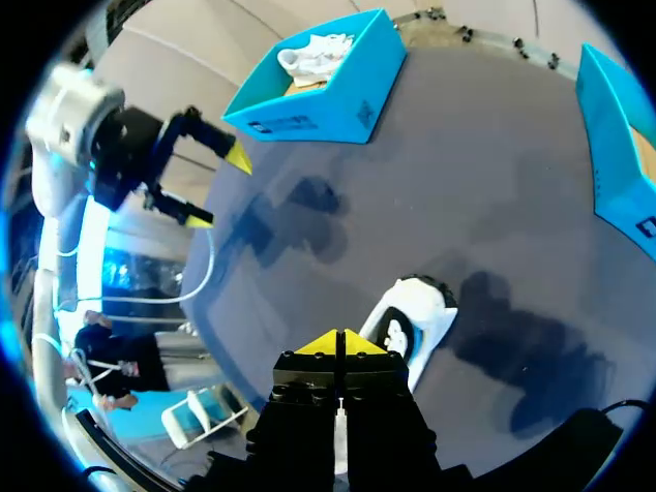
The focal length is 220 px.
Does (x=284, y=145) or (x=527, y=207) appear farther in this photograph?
(x=284, y=145)

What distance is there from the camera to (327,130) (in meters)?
0.36

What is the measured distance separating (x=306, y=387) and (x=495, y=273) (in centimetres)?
26.4

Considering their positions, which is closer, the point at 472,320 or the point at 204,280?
the point at 472,320

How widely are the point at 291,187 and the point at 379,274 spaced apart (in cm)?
25.9

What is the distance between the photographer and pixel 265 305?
42.3 centimetres

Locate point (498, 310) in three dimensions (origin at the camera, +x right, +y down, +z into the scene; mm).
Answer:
(214, 81, 204)

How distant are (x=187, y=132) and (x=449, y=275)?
343 millimetres

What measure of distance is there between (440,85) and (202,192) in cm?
182.5

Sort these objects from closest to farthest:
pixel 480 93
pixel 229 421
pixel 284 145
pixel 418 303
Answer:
1. pixel 418 303
2. pixel 480 93
3. pixel 284 145
4. pixel 229 421

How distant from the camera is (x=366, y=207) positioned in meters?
0.33

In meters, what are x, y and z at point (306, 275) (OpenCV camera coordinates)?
(-0.037, 0.051, 0.377)

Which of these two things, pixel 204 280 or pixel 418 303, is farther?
pixel 204 280

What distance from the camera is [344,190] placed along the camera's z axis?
0.36 m

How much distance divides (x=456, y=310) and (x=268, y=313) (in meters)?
0.34

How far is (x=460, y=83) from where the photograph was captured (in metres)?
0.26

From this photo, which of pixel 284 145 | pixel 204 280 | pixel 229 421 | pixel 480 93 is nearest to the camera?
pixel 480 93

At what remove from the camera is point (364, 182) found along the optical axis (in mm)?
344

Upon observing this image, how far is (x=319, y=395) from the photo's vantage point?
0.216ft

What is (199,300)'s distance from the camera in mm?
607

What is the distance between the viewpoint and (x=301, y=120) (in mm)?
348

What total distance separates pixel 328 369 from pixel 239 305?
46.4 cm

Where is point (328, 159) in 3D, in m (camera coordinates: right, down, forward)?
(-0.001, -0.166, 0.397)
